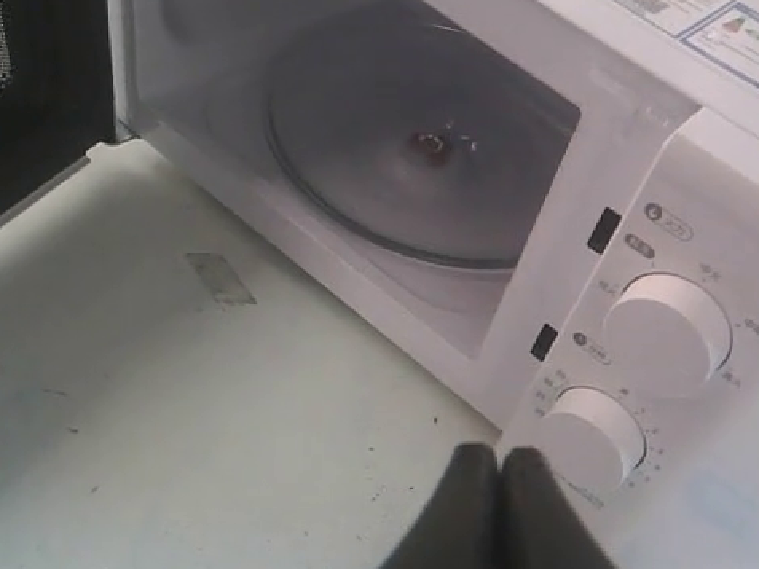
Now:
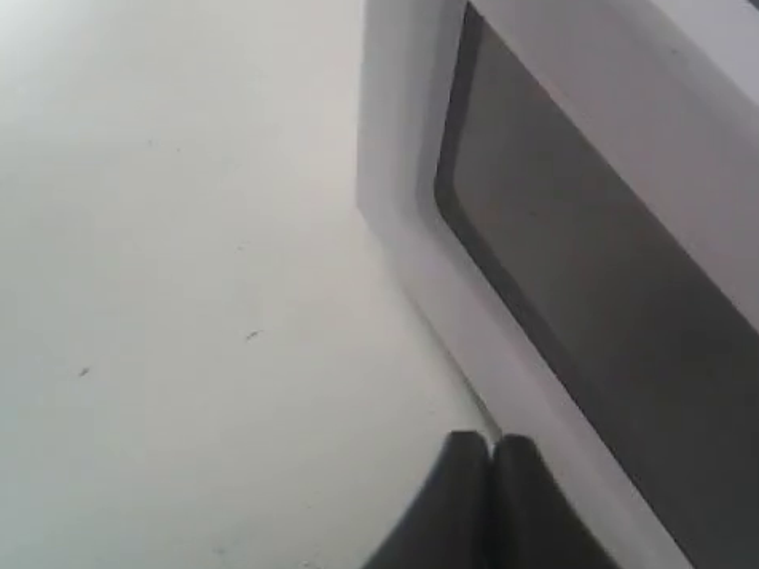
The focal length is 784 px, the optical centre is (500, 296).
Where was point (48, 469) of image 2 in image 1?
out of view
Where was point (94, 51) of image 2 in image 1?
out of view
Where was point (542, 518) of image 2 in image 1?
on the gripper
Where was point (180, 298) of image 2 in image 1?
out of view
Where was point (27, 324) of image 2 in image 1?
out of view
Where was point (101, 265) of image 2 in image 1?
out of view
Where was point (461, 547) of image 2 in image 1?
on the gripper
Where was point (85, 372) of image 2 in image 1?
out of view
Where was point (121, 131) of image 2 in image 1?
out of view
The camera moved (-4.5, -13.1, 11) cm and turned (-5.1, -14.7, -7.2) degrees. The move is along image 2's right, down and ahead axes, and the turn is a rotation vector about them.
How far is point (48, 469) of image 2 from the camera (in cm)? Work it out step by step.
Same point in image 1: out of view, so can't triangulate
Estimated depth ≈ 35.0 cm
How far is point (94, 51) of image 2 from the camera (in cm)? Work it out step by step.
Same point in image 1: out of view, so can't triangulate
Estimated depth ≈ 50.2 cm
